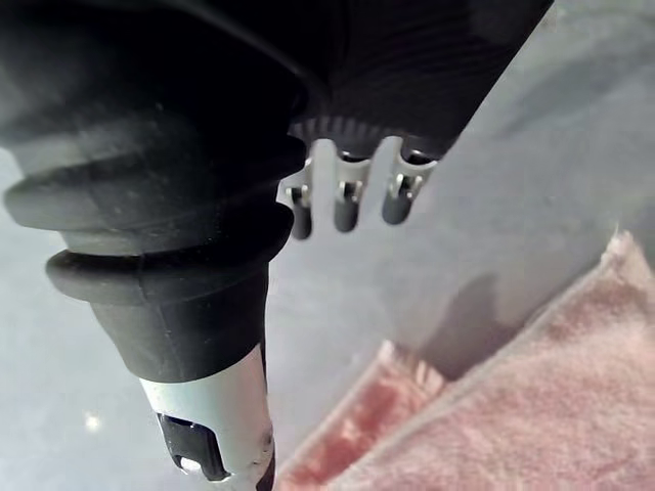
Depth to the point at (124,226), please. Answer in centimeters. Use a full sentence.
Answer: Relative to the camera, the point at (124,226) sits at a depth of 5 cm.
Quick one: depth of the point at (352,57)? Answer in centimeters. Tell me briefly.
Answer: The point at (352,57) sits 6 cm from the camera.
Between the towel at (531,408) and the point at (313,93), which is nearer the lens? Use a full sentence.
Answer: Checking the point at (313,93) against the towel at (531,408), the one with less depth is the point at (313,93).
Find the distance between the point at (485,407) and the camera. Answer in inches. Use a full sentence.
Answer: Relative to the camera, the point at (485,407) sits at a depth of 7 in.
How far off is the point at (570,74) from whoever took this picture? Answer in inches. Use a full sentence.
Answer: Seen from the camera, the point at (570,74) lies at a depth of 9 in.
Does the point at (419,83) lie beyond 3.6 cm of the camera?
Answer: Yes.
